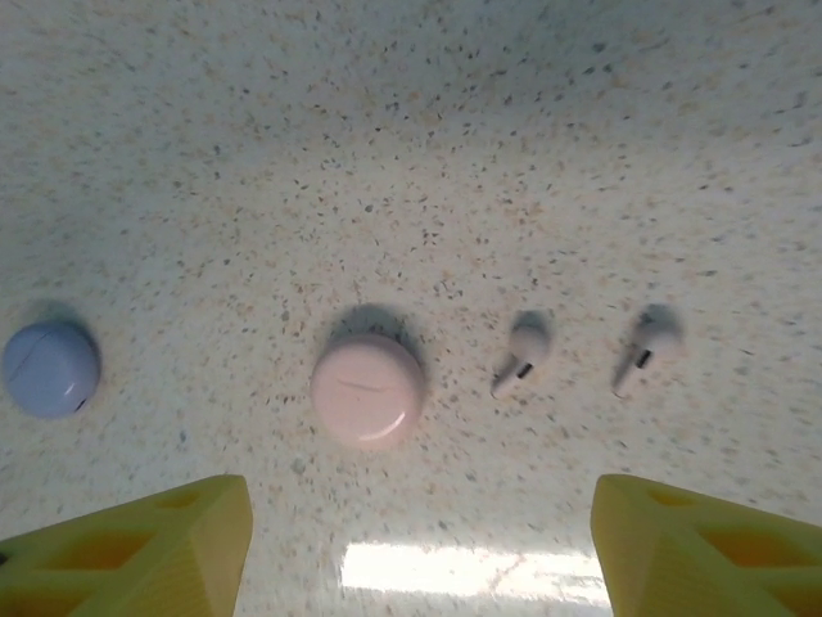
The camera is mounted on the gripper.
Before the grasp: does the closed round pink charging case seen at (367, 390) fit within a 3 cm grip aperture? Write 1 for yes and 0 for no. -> 0
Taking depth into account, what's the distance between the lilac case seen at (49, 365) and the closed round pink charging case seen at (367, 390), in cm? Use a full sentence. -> Measured point to point, the lilac case seen at (49, 365) and the closed round pink charging case seen at (367, 390) are 16.4 cm apart.
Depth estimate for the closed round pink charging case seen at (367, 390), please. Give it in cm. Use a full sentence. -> In this image, the depth of the closed round pink charging case seen at (367, 390) is roughly 20.5 cm.
